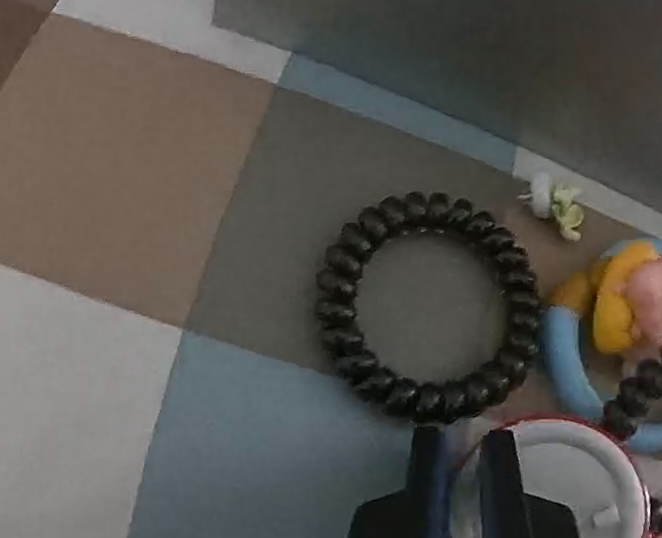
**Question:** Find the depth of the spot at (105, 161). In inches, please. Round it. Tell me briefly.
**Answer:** Its depth is about 5 in.

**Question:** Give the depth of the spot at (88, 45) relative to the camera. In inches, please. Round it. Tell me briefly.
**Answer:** Roughly 5 in from the viewpoint.

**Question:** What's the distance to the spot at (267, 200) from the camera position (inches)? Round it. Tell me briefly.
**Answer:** The spot at (267, 200) sits about 5 in away.

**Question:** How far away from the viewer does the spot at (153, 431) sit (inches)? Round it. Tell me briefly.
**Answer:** About 5 in.

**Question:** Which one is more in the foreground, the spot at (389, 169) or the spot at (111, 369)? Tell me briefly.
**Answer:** Should be the spot at (111, 369).

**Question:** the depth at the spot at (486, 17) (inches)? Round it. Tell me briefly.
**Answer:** 5 in, roughly.

